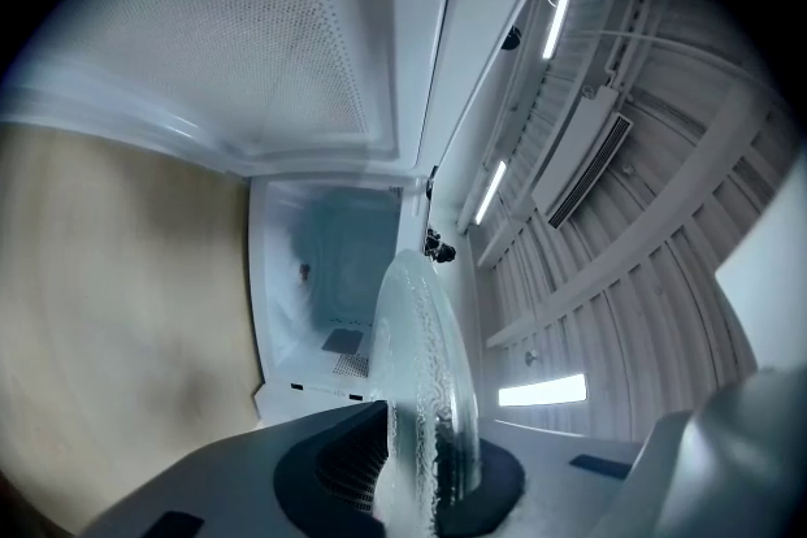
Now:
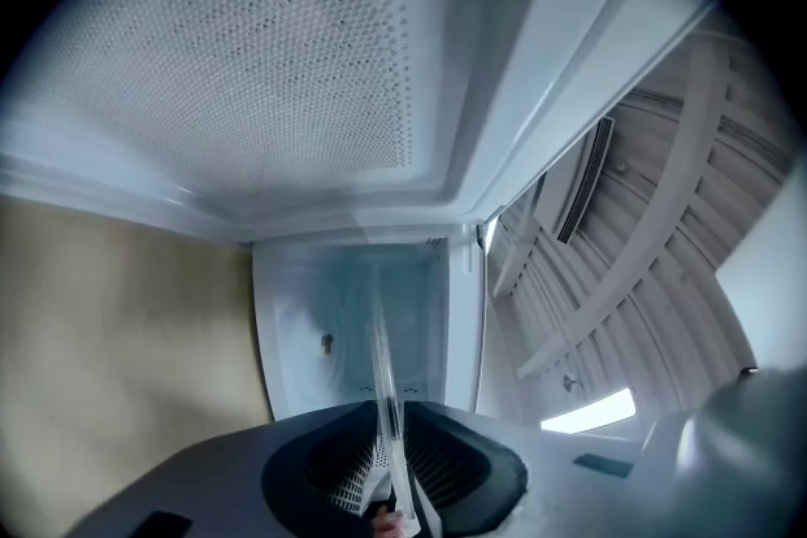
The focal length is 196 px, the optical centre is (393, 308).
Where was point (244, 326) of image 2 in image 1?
[237, 246]
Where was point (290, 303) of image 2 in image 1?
[278, 234]
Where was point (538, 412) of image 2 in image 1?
[499, 382]
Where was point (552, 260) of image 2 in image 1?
[540, 242]
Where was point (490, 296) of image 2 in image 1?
[473, 263]
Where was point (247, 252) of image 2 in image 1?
[246, 185]
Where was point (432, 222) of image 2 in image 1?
[390, 173]
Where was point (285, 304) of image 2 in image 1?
[273, 235]
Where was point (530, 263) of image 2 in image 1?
[519, 240]
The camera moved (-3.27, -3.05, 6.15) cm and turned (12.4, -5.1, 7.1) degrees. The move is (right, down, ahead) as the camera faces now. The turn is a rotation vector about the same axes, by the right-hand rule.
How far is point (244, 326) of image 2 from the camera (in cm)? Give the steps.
In image 1: (237, 246)
Lens distortion: too large to triangulate
Depth by eye ≈ 20.0 cm
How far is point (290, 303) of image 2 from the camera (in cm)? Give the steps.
In image 1: (278, 234)
Lens distortion: too large to triangulate
Depth by eye ≈ 23.0 cm
